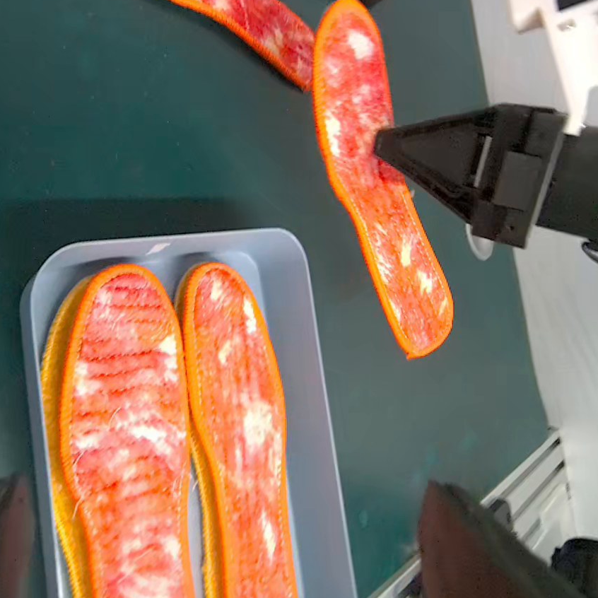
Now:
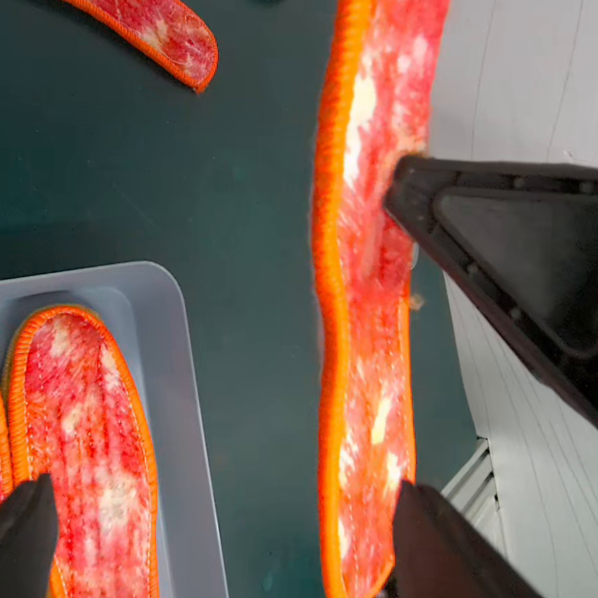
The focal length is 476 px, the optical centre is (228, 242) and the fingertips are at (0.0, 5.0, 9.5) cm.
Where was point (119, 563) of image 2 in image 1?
[258, 472]
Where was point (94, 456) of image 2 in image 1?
[240, 384]
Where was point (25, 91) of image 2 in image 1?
[182, 90]
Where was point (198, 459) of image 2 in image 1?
[320, 408]
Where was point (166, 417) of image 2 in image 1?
[289, 362]
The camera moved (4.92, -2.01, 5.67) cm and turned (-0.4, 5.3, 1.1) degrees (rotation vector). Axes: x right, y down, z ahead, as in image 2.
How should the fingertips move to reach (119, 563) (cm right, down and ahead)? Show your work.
Match in image 1: (258, 472)
Lens distortion: small
With the camera's turn undone = (258, 472) rotated by (0.4, -5.3, -1.1) degrees = (218, 467)
Parallax in x = 218 - 119 = 99 px
Pixels from centre = 218 - 228 = -10 px
Depth = (focal length × move right - pixels from centre × move ahead) / parallax = (476 × 4.92 - (-10) × 5.67) / 99 = (2341.92 - (-56.7)) / 99 = 2398.62 / 99 = 24.2 cm
Right of the camera ≈ -5.5 cm
Down from the camera ≈ 15.3 cm
From the fingertips = (right, down, depth) - fingertips = (-5.5, 15.3, 24.2) - (0.0, 5.0, 9.5) = (-5.5, 10.3, 14.7) cm
Between the fingers? no
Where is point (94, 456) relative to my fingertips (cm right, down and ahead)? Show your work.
Match in image 1: (240, 384)
Lens distortion: small
With the camera's turn undone = (240, 384) rotated by (0.4, -5.3, -1.1) degrees = (199, 381)
Parallax in x = 199 - 94 = 105 px
Pixels from centre = 199 - 228 = -29 px
Depth = (focal length × move right - pixels from centre × move ahead) / parallax = (476 × 4.92 - (-29) × 5.67) / 105 = (2341.92 - (-164.43)) / 105 = 2506.35 / 105 = 23.9 cm
Right of the camera ≈ -6.7 cm
Down from the camera ≈ 10.1 cm
From the fingertips = (right, down, depth) - fingertips = (-6.7, 10.1, 23.9) - (0.0, 5.0, 9.5) = (-6.7, 5.1, 14.4) cm
Between the fingers? no
